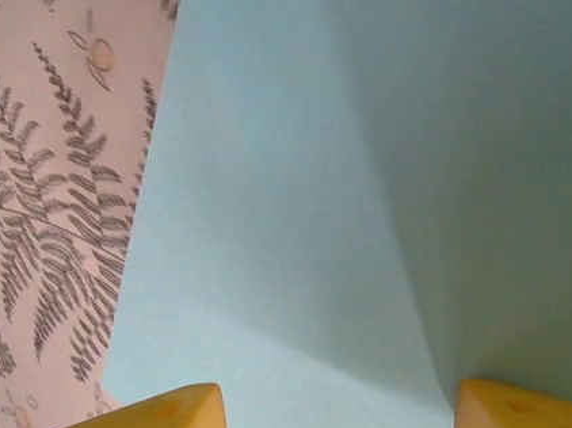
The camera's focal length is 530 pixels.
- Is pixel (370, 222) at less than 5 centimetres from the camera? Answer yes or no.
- No
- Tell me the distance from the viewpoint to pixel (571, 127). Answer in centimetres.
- Pixel (571, 127) sits about 7.0 centimetres away.
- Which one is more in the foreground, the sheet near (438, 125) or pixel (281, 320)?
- the sheet near (438, 125)
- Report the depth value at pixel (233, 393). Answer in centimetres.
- Somewhere near 12.3 centimetres.
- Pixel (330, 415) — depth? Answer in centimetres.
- Approximately 10.8 centimetres.
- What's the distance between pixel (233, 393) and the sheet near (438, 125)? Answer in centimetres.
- Close to 7.8 centimetres.
